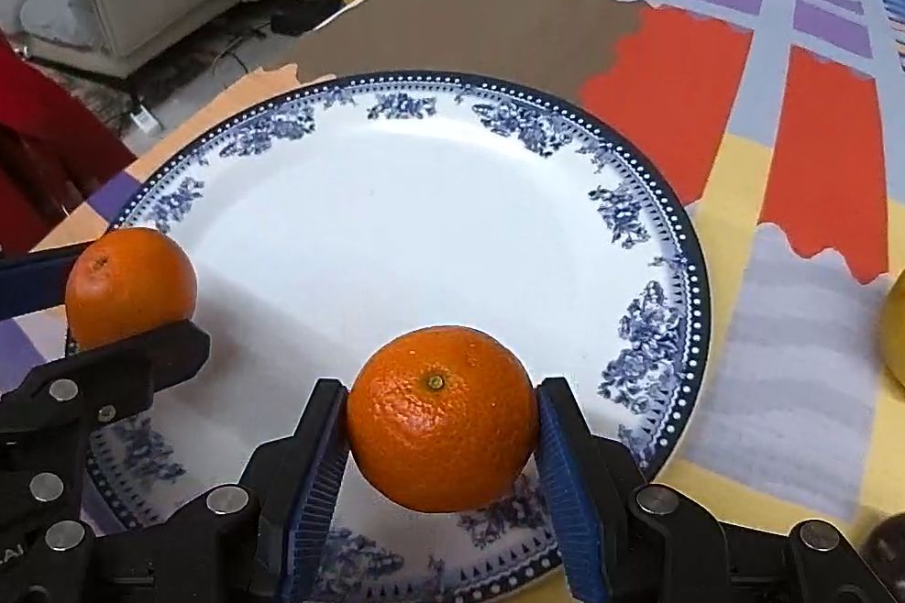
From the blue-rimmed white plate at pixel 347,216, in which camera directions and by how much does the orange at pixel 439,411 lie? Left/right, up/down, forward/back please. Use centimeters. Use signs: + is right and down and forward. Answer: 3, 4, -11
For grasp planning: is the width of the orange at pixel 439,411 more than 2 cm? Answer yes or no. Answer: Yes
